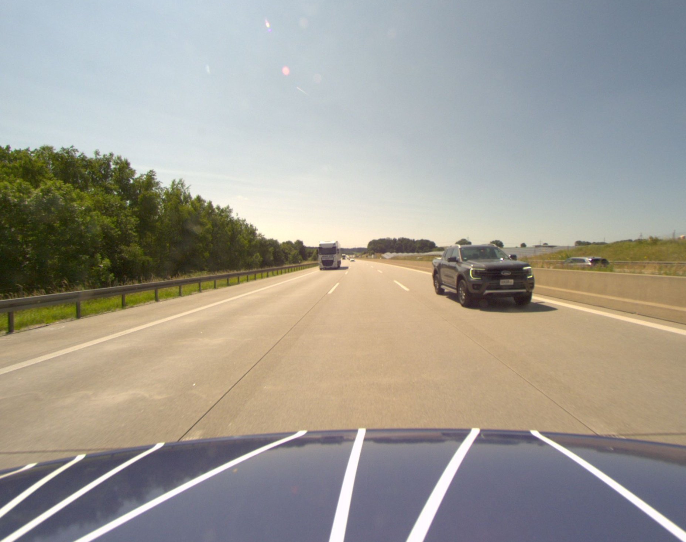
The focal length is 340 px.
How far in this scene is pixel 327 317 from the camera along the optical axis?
953 centimetres

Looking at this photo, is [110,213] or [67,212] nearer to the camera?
[67,212]

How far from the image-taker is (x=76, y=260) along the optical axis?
17392 millimetres

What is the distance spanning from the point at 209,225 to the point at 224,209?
26.1 feet

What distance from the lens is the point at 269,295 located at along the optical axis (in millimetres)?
15923

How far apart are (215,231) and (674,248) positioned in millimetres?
57521

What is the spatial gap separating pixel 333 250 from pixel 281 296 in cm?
3012

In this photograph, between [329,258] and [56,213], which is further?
[329,258]

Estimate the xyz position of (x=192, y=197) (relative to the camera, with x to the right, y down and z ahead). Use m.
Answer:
(-23.29, -11.50, 53.88)

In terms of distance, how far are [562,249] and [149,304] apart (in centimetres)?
5849

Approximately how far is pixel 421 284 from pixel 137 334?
39.9ft

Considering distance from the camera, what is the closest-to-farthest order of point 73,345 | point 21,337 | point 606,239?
point 73,345, point 21,337, point 606,239

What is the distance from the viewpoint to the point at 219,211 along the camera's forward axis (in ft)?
187

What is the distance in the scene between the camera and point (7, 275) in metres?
17.1

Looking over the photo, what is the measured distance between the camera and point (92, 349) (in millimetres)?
7405

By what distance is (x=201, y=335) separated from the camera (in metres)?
7.98

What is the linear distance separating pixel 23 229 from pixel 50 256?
274 centimetres

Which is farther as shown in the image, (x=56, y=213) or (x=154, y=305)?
(x=56, y=213)

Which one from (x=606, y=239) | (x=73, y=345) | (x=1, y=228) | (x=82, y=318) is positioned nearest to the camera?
(x=73, y=345)

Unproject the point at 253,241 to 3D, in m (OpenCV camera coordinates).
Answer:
(-19.44, -6.65, 75.50)

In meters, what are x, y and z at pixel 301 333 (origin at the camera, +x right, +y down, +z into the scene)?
(-0.92, 1.39, 7.71)

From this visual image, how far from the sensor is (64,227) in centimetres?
1766

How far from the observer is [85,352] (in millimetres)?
7264
